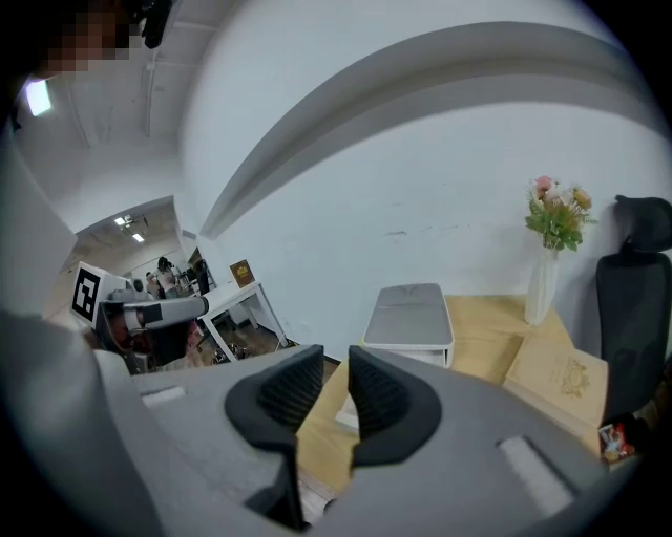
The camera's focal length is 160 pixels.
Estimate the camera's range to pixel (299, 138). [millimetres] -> 605 mm
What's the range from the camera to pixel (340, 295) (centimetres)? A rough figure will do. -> 86 cm
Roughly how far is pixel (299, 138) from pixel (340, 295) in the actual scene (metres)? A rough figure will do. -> 0.82 m
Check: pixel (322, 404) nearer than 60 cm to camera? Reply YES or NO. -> YES
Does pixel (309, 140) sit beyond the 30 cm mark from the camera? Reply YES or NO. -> YES
